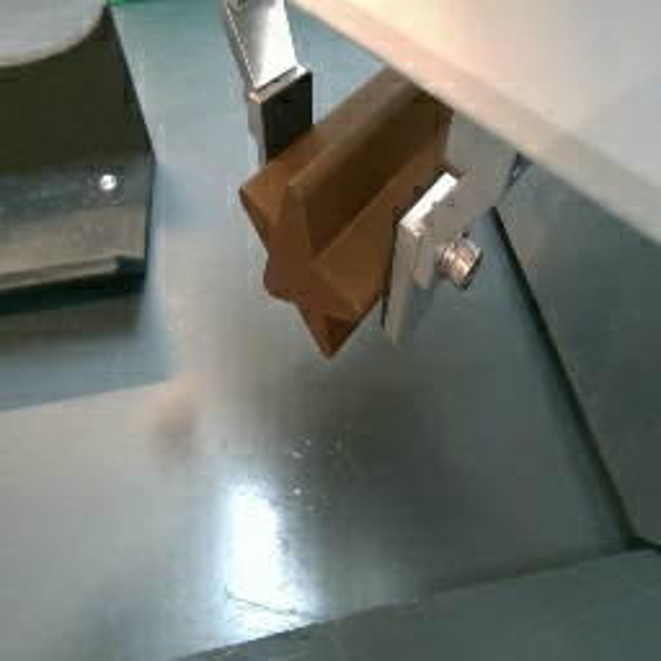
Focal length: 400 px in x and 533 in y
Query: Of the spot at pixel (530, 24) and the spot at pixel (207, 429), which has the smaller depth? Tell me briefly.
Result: The spot at pixel (530, 24), by the look of it.
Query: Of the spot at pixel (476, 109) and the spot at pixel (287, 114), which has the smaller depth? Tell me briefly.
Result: The spot at pixel (476, 109), by the look of it.
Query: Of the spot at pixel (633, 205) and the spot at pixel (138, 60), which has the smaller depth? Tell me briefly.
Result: The spot at pixel (633, 205), by the look of it.
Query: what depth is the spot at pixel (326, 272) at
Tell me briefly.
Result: Roughly 12.2 cm from the viewpoint.
